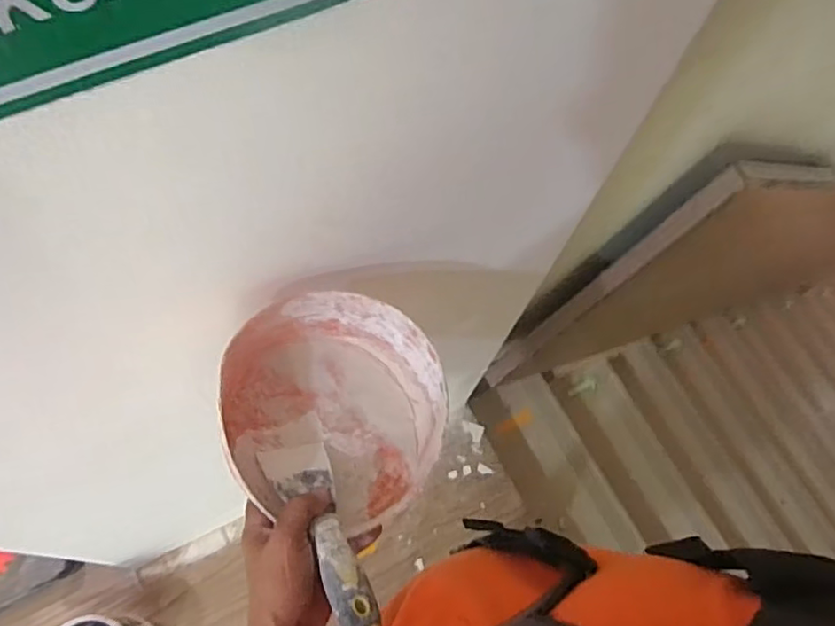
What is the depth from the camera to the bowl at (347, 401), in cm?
56.2
